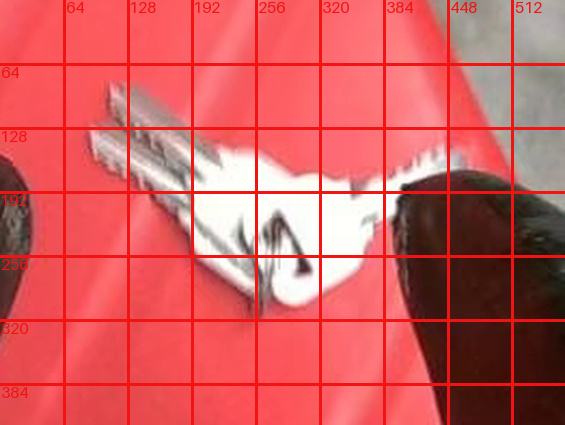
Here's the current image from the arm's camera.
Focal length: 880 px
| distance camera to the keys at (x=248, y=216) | 160 mm |
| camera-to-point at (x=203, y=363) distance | 150 mm |
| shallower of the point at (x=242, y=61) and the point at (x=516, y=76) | the point at (x=242, y=61) |
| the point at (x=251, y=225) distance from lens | 159 mm |
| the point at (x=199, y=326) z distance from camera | 152 mm |
